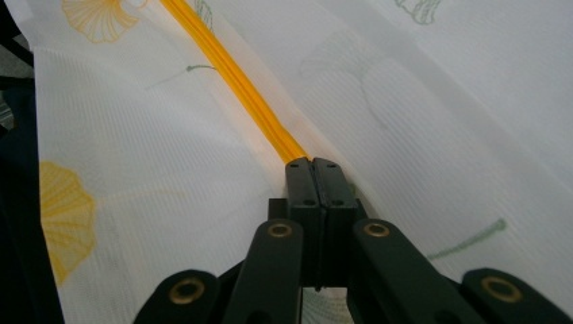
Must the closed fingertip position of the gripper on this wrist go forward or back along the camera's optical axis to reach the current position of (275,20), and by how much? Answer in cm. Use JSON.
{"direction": "forward", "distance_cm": 3.8}

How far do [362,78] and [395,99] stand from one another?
0.67 inches

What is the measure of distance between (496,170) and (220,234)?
105mm

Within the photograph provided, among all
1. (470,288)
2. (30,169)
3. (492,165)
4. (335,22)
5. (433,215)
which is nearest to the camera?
(470,288)

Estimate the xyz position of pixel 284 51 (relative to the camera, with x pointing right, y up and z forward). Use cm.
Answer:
(-0.1, 5.4, 14.4)

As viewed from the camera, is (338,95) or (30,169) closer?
(338,95)

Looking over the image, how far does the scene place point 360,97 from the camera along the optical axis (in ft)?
0.414

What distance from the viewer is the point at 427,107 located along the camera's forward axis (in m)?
0.121

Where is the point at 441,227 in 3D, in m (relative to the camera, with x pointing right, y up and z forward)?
(0.047, -0.020, 0.088)

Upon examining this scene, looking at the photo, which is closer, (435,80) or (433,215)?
(433,215)

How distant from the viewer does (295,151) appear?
0.368 feet

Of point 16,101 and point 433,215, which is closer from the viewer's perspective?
point 433,215

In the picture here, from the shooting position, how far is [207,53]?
0.509ft

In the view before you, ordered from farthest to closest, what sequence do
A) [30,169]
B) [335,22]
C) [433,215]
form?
[30,169], [335,22], [433,215]

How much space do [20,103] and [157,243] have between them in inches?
9.50

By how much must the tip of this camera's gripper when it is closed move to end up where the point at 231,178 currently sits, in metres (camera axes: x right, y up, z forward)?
(-0.030, 0.000, 0.002)

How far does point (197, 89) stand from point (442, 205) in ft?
0.383

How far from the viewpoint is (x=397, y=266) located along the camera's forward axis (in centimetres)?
5.7

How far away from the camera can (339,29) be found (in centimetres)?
14.2

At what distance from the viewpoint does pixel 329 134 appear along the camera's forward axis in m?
0.112

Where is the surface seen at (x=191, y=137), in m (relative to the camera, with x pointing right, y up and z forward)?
(-0.041, 0.011, 0.128)

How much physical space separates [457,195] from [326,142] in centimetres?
4.7

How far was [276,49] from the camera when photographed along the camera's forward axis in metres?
0.147

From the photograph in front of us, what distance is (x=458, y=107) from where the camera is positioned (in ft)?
0.395

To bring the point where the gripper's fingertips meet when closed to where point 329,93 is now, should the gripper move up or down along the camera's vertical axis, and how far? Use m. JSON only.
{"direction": "up", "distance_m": 0.037}

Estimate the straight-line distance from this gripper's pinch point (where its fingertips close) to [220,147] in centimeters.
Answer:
3.9

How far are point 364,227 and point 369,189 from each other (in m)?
0.031
